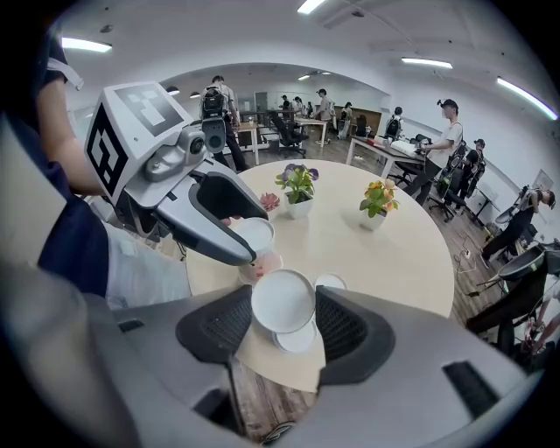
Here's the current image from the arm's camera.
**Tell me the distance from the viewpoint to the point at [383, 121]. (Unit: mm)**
Approx. 3412 mm

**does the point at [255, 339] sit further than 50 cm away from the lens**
Nope

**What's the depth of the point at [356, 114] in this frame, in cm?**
Approx. 373.1 cm

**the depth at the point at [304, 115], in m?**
Approx. 3.526 m

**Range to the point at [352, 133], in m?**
Approx. 4.215 m

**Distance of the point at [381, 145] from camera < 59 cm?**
Nope

